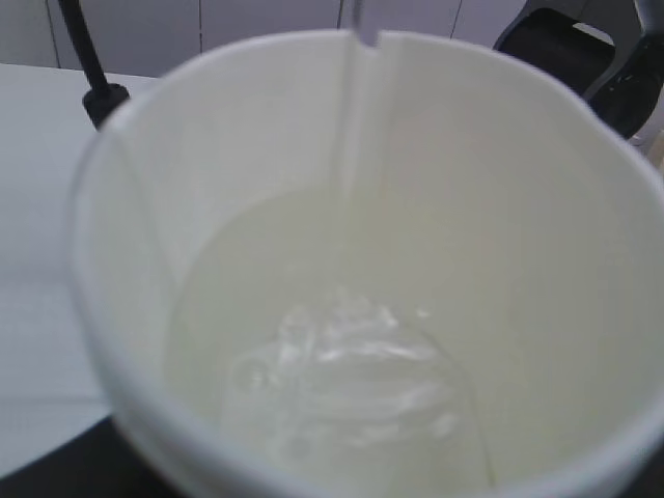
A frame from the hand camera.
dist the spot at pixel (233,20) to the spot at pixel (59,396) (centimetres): 111
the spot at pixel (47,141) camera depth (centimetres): 48
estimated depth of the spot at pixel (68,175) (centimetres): 45
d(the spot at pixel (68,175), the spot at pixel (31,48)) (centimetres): 93
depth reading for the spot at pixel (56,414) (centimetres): 28
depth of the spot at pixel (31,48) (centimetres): 117
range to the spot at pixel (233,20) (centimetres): 123
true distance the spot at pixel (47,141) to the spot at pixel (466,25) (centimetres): 118
